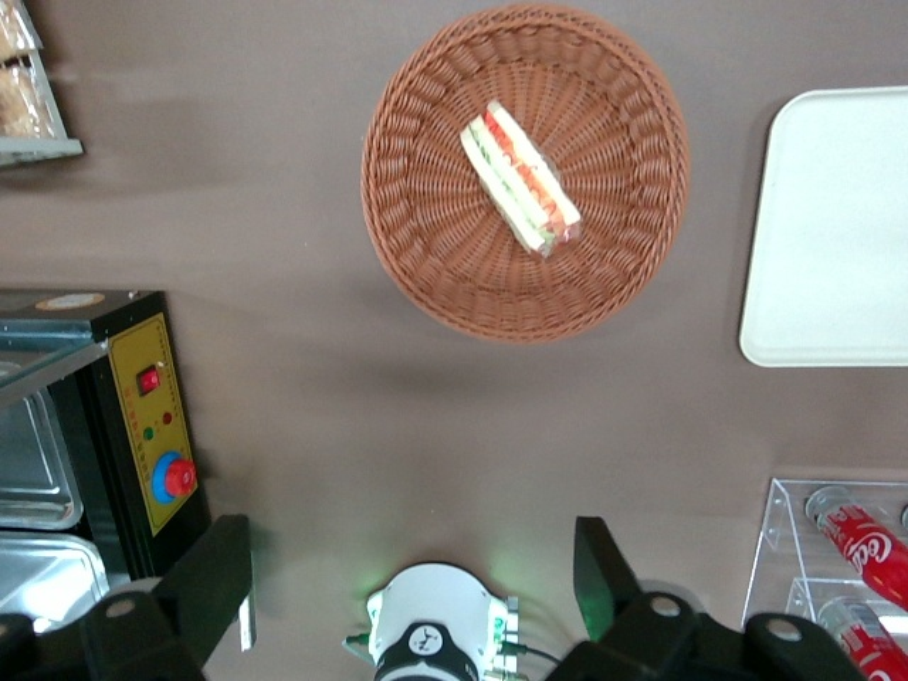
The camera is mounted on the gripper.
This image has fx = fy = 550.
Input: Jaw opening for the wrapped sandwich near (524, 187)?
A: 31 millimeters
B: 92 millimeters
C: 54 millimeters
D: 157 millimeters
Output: C
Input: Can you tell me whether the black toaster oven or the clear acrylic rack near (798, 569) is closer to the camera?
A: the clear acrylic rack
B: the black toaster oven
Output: B
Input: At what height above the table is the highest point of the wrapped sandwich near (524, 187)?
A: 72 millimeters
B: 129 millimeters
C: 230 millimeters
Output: B
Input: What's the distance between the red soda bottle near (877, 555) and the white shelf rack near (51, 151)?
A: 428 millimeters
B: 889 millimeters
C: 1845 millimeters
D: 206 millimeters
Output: B
